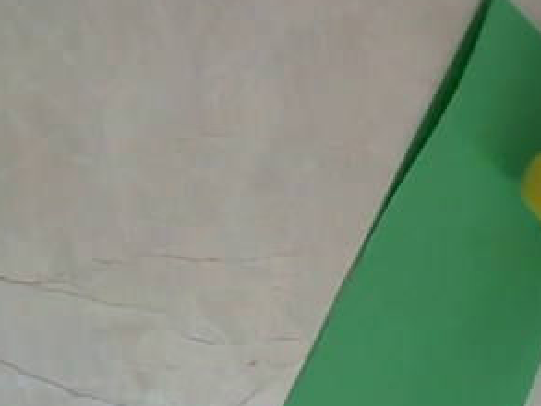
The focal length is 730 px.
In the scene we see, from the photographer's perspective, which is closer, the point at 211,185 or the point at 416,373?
the point at 211,185

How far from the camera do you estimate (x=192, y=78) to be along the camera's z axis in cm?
19.0

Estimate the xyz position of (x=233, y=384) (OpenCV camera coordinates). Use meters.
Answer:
(-0.011, 0.052, 0.217)

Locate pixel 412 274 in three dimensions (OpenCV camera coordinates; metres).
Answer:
(0.047, 0.023, 0.243)

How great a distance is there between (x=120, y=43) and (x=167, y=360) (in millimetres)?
87

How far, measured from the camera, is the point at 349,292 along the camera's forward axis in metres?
0.23

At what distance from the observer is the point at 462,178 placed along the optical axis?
246mm

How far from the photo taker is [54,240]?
18.2cm

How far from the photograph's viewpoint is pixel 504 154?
25.4 cm

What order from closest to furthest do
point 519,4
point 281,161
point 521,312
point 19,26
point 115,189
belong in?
point 19,26
point 115,189
point 281,161
point 519,4
point 521,312

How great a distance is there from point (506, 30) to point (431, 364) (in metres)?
0.12

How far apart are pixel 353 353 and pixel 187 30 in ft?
0.38

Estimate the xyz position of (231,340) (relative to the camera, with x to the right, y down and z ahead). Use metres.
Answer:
(-0.011, 0.039, 0.214)

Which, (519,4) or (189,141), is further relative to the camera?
(519,4)

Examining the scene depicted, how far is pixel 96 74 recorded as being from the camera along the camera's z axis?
0.582 feet

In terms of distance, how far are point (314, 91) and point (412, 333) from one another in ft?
0.30

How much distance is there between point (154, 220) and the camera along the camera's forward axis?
0.19 meters

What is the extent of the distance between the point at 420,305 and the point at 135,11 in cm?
13.6

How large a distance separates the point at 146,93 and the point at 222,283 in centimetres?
5.9

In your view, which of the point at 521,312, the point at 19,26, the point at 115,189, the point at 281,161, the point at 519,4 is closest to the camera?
the point at 19,26

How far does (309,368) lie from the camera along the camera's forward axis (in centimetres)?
23.0

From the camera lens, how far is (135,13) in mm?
179
